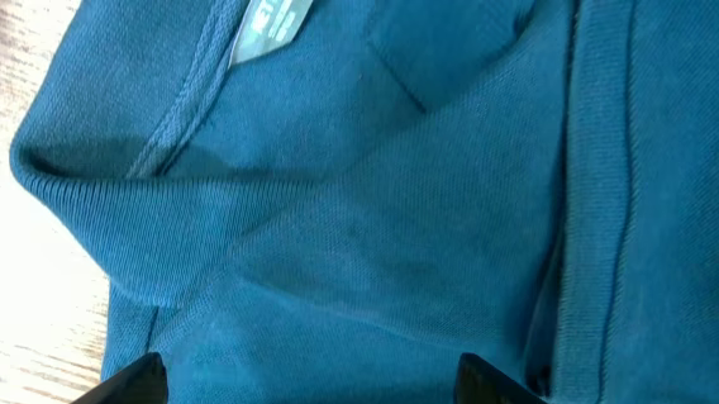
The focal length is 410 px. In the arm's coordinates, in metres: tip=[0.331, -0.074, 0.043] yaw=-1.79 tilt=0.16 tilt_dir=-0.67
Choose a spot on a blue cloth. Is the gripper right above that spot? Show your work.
Blue cloth: pixel (410, 195)
Where the gripper would land: (303, 300)
Error right in the image ≈ 0.031 m
Error up in the image ≈ 0.035 m
Image right, in the arm's axes = (cos(yaw), sin(yaw)) = (cos(-1.79), sin(-1.79)) = (-0.217, -0.976)
Image up, in the arm's axes = (-sin(yaw), cos(yaw)) = (0.976, -0.217)
Move = error right × image right + error up × image up = 0.031 × (-0.217, -0.976) + 0.035 × (0.976, -0.217) = (0.027, -0.038) m
Goal = tip + move = (0.331, -0.074) + (0.027, -0.038) = (0.358, -0.112) m
Distance to move = √(0.027² + (-0.038)²) = 0.047 m
Lined up (within 0.02 m)? 0.047 ≥ 0.02, so no
